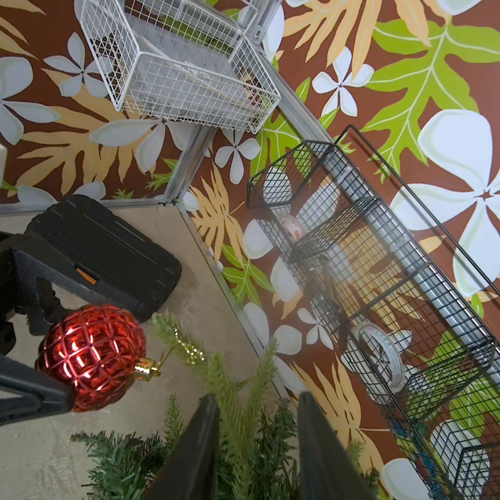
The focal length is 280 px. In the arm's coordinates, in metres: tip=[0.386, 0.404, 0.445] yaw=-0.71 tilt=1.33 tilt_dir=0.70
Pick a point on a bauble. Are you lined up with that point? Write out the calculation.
Bauble: at (93, 354)
Where the gripper would land if it went straight down: (121, 492)
Error right in the image: about -0.053 m
Error up in the image: about 0.035 m
Image right, in the arm's axes = (cos(yaw), sin(yaw)) = (cos(-0.71), sin(-0.71)) = (0.758, -0.652)
Image up, in the arm's axes = (-sin(yaw), cos(yaw)) = (0.652, 0.758)
Move = error right * image right + error up * image up = -0.053 * (0.758, -0.652) + 0.035 * (0.652, 0.758) = (-0.017, 0.061) m
Goal = tip + move = (0.386, 0.404) + (-0.017, 0.061) = (0.369, 0.465) m
Length of the move = sqrt((-0.017)^2 + 0.061^2) = 0.063 m
Lined up (within 0.02 m)? 0.063 >= 0.02, so no
